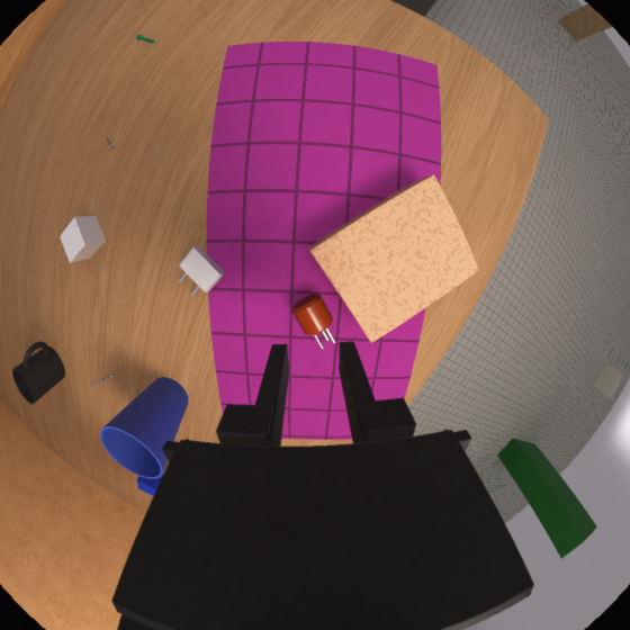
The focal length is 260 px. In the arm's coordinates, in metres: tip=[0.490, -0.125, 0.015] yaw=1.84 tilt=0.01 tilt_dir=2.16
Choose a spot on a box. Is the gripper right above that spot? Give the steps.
Box: at (397, 257)
Where the gripper would land: (311, 318)
Offset right in the image ≈ 0.072 m
Offset up in the image ≈ 0.056 m
Image right, in the arm's axes = (cos(yaw), sin(yaw)) = (cos(1.84), sin(1.84)) = (-0.266, 0.964)
Image up, in the arm's axes = (-sin(yaw), cos(yaw)) = (-0.964, -0.266)
Move = offset right × image right + offset up × image up = 0.072 × (-0.266, 0.964) + 0.056 × (-0.964, -0.266) = (-0.073, 0.055) m
New position = tip + move = (0.490, -0.125) + (-0.073, 0.055) = (0.417, -0.070) m
Distance to move = √((-0.073)² + 0.055²) = 0.091 m
Lined up (within 0.02 m)? 0.091 ≥ 0.02, so no
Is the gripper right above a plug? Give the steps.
Plug: at (313, 316)
Where the gripper would land: (311, 318)
Offset right in the image ≈ 0.001 m
Offset up in the image ≈ 0.002 m
Image right, in the arm's axes = (cos(yaw), sin(yaw)) = (cos(1.84), sin(1.84)) = (-0.266, 0.964)
Image up, in the arm's axes = (-sin(yaw), cos(yaw)) = (-0.964, -0.266)
Move = offset right × image right + offset up × image up = 0.001 × (-0.266, 0.964) + 0.002 × (-0.964, -0.266) = (-0.002, 0.000) m
New position = tip + move = (0.490, -0.125) + (-0.002, 0.000) = (0.488, -0.125) m
Distance to move = √((-0.002)² + 0.000²) = 0.002 m
Lined up (within 0.02 m)? 0.002 < 0.02, so yes
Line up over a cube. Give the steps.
Cube: at (82, 237)
Where the gripper would land: (311, 318)
Offset right in the image ≈ -0.242 m
Offset up in the image ≈ 0.101 m
Image right, in the arm's axes = (cos(yaw), sin(yaw)) = (cos(1.84), sin(1.84)) = (-0.266, 0.964)
Image up, in the arm's axes = (-sin(yaw), cos(yaw)) = (-0.964, -0.266)
Move = offset right × image right + offset up × image up = -0.242 × (-0.266, 0.964) + 0.101 × (-0.964, -0.266) = (-0.033, -0.260) m
New position = tip + move = (0.490, -0.125) + (-0.033, -0.260) = (0.457, -0.385) m
Distance to move = √((-0.033)² + (-0.260)²) = 0.262 m
Lined up before moving (within 0.02 m)? 0.262 ≥ 0.02, so no
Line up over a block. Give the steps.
Block: at (149, 484)
Where the gripper would land: (311, 318)
Offset right in the image ≈ -0.300 m
Offset up in the image ≈ -0.304 m
Image right, in the arm's axes = (cos(yaw), sin(yaw)) = (cos(1.84), sin(1.84)) = (-0.266, 0.964)
Image up, in the arm's axes = (-sin(yaw), cos(yaw)) = (-0.964, -0.266)
Move = offset right × image right + offset up × image up = -0.300 × (-0.266, 0.964) + (-0.304) × (-0.964, -0.266) = (0.373, -0.208) m
New position = tip + move = (0.490, -0.125) + (0.373, -0.208) = (0.863, -0.333) m
Distance to move = √(0.373² + (-0.208)²) = 0.427 m
Lined up before moving (within 0.02 m)? 0.427 ≥ 0.02, so no
